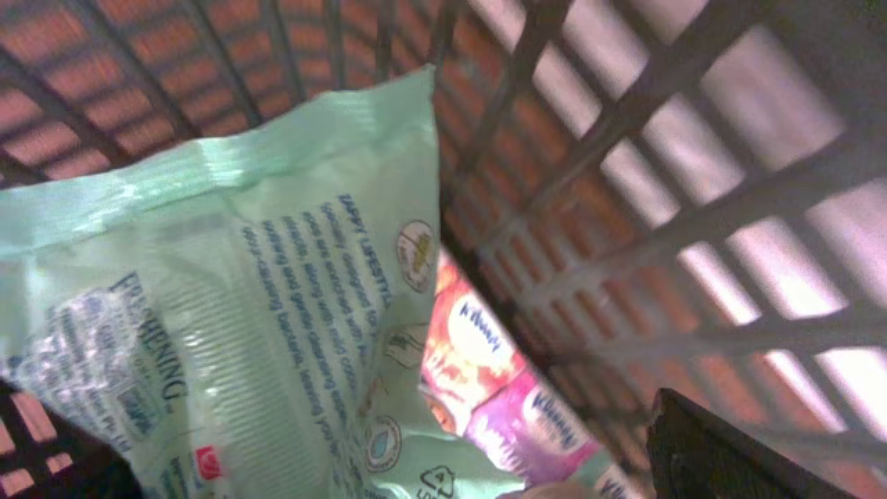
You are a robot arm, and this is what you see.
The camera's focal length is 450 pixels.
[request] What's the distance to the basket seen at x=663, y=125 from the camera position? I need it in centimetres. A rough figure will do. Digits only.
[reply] 11
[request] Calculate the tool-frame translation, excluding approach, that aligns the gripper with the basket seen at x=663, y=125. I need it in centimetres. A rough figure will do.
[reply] right 6 and up 5
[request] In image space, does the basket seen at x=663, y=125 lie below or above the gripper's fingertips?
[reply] above
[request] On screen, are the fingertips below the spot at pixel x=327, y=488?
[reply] no
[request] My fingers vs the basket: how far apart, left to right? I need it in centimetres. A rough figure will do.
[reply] right 6
